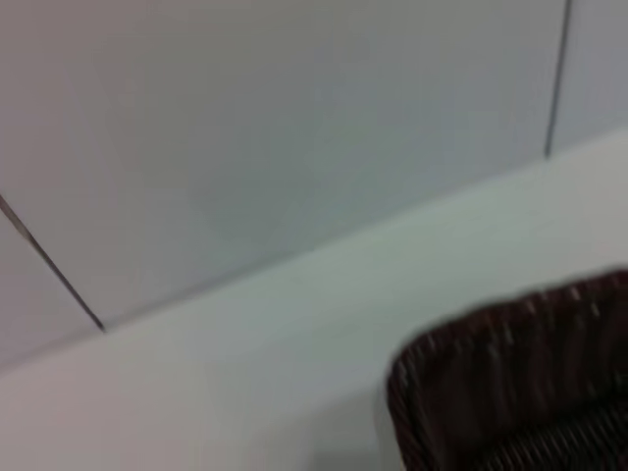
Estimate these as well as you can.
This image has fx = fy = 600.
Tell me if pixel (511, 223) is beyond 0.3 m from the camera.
yes

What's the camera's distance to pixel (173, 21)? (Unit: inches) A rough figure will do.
14 in

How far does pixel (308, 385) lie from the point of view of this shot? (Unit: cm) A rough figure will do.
49 cm

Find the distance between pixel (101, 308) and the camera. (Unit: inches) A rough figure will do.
21 in

